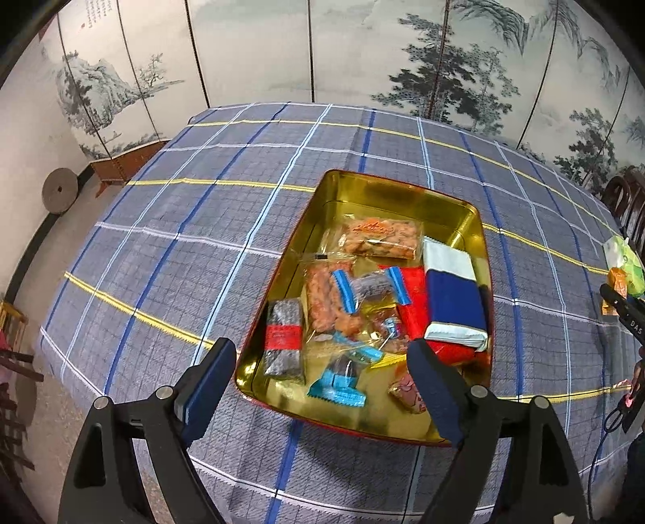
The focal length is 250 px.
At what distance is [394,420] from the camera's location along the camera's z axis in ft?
0.549

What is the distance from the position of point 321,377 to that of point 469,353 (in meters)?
0.118

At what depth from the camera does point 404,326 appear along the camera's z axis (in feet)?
0.612

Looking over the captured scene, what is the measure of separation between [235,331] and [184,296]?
0.075m

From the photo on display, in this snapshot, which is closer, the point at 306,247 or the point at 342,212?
the point at 306,247

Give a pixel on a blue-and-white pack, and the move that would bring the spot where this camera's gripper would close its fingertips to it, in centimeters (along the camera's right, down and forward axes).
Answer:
(451, 298), offset (10.5, -1.5, 5.0)

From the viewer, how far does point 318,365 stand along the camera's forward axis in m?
0.179

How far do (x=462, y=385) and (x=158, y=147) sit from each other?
1.729m

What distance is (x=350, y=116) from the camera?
44.7 cm

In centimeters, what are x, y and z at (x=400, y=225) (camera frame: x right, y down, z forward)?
(8.0, -4.9, 24.0)

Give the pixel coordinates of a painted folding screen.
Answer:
(322, 48)

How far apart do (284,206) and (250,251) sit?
7.4 cm

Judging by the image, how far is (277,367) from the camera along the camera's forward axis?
0.161 m

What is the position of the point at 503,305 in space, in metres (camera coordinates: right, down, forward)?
(0.198, 0.035, 0.216)

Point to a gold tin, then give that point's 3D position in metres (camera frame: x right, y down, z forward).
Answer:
(363, 198), at (0.048, -0.088, 0.276)

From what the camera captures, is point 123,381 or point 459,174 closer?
point 123,381

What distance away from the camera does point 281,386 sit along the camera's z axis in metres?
0.184

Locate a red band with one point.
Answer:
(284, 338)

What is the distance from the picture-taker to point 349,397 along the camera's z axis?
0.166m

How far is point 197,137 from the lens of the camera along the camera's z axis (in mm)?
427

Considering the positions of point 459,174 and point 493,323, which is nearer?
point 493,323
